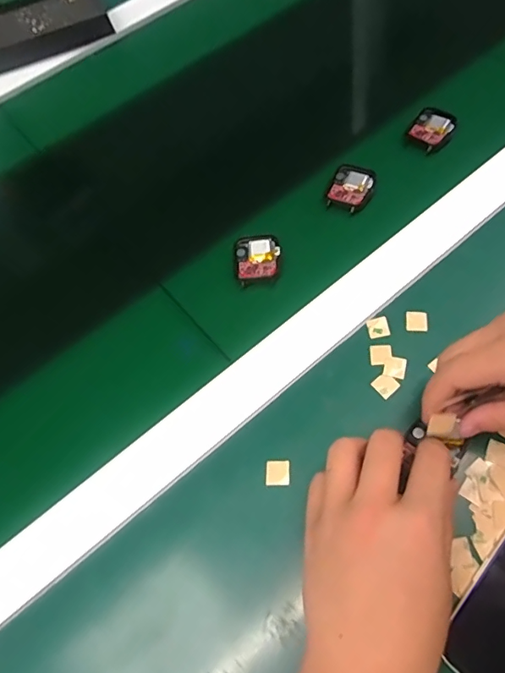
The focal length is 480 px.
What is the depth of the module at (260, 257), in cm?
38.7
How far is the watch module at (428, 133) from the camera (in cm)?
43.8
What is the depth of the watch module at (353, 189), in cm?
41.4
